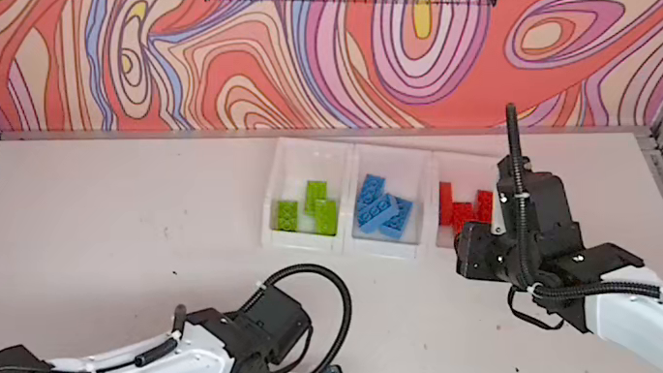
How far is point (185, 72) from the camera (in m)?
1.187
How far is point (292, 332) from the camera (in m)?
0.761
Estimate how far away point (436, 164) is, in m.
1.100
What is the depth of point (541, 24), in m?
1.135
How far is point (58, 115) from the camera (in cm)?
125.2
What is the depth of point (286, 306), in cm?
74.6
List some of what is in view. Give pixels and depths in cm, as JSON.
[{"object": "green lego", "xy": [325, 213], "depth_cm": 111.2}, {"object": "green lego", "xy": [319, 205], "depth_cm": 111.8}]
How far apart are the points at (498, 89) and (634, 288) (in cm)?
69.9
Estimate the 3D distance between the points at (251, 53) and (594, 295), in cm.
72.0
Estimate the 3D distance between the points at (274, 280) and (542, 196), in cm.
29.2
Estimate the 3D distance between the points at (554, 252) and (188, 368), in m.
0.372
